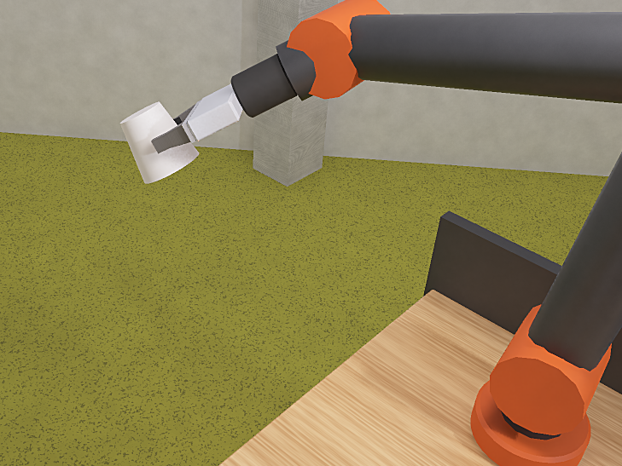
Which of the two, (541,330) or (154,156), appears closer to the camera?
(541,330)

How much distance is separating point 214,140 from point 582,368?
199.4cm

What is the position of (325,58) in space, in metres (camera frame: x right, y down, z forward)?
(0.016, -0.195, 0.831)

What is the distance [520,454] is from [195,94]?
6.322 feet

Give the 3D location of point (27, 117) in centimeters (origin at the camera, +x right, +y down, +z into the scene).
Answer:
(-95.8, -39.0, 251.5)

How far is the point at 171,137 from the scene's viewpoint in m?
0.85

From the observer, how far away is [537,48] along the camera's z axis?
62.2cm

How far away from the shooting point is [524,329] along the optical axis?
0.75m

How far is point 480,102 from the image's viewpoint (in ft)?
8.04

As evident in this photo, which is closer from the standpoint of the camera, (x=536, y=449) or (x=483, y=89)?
(x=483, y=89)

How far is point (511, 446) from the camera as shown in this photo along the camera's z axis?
754 mm

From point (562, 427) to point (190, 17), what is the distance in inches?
74.89

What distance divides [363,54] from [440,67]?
4.31 inches

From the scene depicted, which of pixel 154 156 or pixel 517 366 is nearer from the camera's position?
pixel 517 366

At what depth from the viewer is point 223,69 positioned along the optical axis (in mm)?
2399

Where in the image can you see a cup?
(143,146)

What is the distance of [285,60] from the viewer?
846 mm

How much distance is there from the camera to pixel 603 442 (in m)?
0.81
